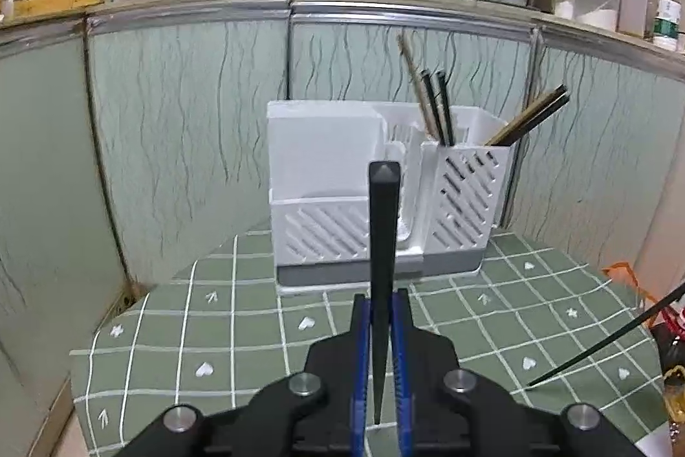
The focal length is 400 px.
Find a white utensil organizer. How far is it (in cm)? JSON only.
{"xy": [325, 145], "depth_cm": 36.3}
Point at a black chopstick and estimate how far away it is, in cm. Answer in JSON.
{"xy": [443, 81], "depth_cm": 30.6}
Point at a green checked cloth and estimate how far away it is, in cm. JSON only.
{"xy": [217, 332], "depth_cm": 34.7}
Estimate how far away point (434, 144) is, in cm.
37.2
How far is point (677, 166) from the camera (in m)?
0.757
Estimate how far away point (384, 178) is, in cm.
7.8
